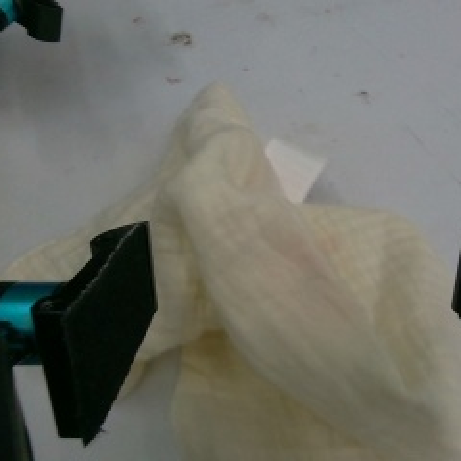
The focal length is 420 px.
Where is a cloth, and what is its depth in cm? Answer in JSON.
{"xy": [287, 289], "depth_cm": 13.1}
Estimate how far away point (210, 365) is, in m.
0.173
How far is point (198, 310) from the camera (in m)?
0.149
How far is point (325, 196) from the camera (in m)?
0.233
